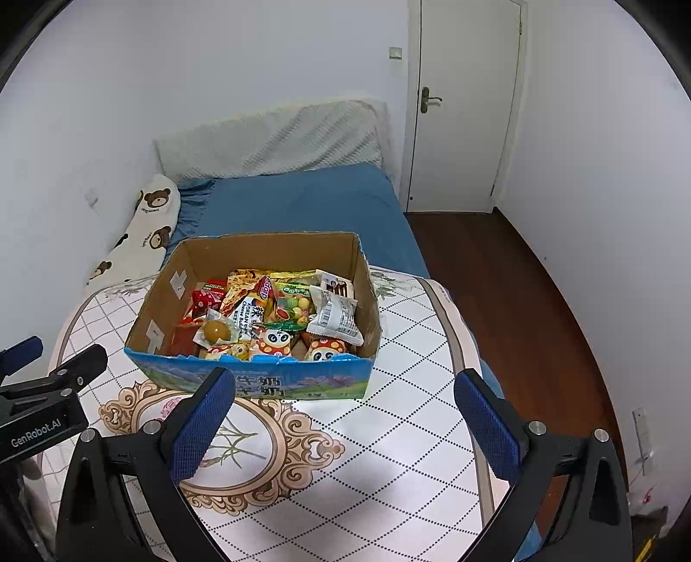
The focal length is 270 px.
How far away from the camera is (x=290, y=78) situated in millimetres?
1178

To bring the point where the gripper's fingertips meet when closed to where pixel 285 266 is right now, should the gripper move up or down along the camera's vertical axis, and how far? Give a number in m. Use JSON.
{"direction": "up", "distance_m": 0.085}

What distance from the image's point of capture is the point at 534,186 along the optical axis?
1443 millimetres

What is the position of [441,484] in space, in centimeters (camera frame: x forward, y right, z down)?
(25.7, 12.3, 24.1)

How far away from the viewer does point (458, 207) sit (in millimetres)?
2003

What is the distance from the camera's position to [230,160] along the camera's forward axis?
1.452 metres

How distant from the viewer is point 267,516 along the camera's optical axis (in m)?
0.238

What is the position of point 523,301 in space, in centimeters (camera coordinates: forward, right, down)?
(136.2, 109.6, 5.0)

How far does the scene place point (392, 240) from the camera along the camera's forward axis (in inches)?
42.73

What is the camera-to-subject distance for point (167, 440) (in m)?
0.058

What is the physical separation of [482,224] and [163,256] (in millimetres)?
2215

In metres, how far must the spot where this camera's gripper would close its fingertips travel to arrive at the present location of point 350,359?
0.149

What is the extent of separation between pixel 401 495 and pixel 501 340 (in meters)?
1.194

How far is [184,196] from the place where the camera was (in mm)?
1393

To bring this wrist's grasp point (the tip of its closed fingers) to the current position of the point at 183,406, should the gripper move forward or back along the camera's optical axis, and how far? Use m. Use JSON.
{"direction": "back", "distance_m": 0.053}

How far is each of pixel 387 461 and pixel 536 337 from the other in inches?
53.27

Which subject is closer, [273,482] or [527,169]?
[273,482]

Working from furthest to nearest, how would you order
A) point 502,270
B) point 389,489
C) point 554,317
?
1. point 502,270
2. point 554,317
3. point 389,489

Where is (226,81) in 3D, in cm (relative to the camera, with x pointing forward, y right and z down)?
(111.1, -71.0, -127.5)

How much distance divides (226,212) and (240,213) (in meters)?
0.091

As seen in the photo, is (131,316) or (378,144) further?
(378,144)

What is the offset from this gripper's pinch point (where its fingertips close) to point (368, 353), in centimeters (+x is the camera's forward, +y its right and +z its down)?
(20.3, 3.0, 4.0)

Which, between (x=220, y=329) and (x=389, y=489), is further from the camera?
(x=220, y=329)

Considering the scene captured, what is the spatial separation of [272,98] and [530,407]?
2165 millimetres

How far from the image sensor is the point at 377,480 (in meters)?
0.269

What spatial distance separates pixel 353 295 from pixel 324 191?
3.508ft

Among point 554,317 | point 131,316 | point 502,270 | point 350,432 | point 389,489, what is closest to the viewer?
point 389,489
